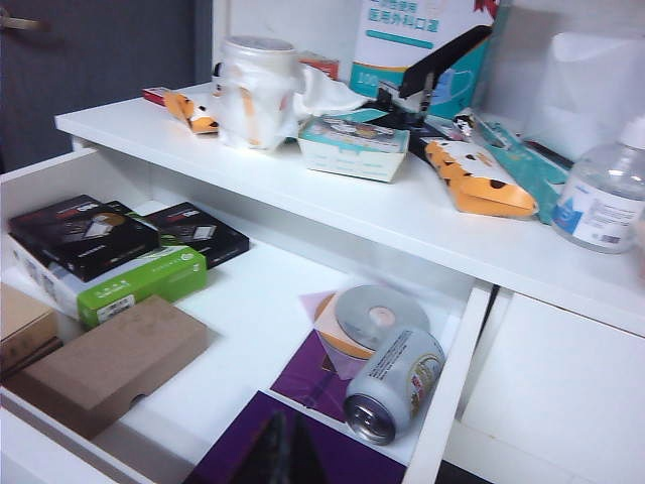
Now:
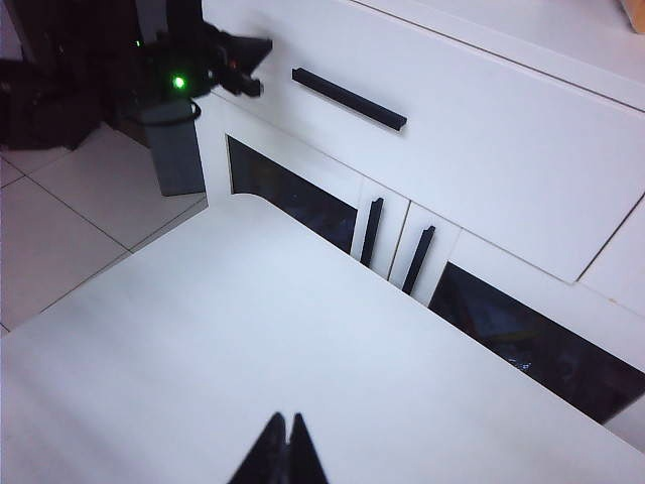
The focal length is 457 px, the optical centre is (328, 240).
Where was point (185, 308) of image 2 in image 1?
out of view
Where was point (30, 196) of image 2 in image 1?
out of view
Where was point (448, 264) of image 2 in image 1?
hidden
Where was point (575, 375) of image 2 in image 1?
out of view
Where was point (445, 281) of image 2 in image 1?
hidden
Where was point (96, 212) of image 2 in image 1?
out of view
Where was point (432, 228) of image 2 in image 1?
hidden
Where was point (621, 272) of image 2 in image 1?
[492, 409]
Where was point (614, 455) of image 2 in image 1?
out of view
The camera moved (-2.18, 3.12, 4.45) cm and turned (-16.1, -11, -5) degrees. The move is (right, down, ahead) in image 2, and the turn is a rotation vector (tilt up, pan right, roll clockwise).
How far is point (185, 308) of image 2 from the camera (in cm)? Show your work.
Same point in image 1: out of view, so can't triangulate
Depth by eye: about 56.2 cm
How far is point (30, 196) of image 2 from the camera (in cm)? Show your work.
Same point in image 1: out of view, so can't triangulate
Depth by eye: about 165.6 cm
